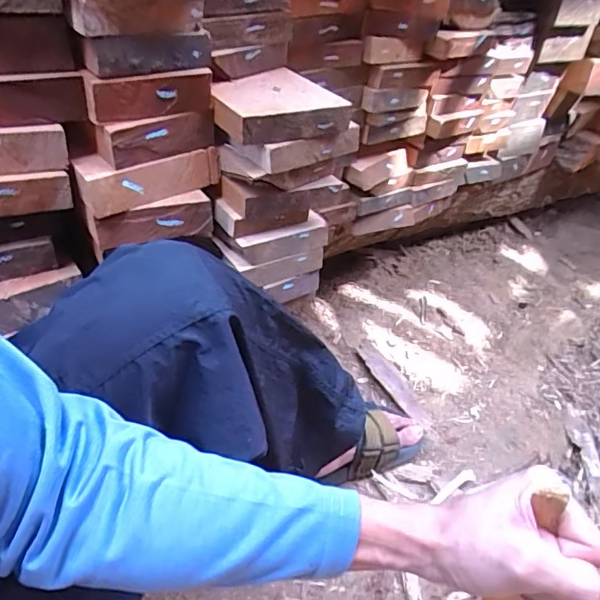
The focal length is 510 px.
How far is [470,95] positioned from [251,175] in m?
0.475

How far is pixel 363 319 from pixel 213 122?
1.830 ft

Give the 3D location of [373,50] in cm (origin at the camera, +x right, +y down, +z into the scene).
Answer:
(9.9, -33.7, 68.6)

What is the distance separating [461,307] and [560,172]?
0.412 m

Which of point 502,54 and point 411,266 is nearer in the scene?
point 502,54

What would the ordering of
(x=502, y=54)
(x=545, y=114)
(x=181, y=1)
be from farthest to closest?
(x=545, y=114) > (x=502, y=54) > (x=181, y=1)

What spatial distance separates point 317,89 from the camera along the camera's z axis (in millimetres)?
575

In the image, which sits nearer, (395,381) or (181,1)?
(181,1)

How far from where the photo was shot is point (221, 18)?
52.6 centimetres

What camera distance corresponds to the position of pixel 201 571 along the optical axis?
0.300 meters

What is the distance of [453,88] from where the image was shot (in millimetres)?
796

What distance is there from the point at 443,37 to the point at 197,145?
1.368 ft

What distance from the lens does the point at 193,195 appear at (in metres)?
0.558

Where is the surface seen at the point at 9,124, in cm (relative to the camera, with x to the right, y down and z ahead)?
(-26.3, -15.9, 45.9)

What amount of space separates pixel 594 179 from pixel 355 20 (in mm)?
968

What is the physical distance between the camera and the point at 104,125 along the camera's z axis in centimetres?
48.5

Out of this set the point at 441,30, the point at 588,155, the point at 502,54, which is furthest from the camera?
the point at 588,155

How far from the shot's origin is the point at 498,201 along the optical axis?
1191 mm

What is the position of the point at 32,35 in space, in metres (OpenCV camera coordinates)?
(-0.229, -0.226, 0.433)

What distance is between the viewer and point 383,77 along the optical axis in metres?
0.702

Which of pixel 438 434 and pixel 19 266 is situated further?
pixel 438 434

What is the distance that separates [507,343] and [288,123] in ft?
2.498

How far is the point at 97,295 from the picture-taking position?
35.8 centimetres
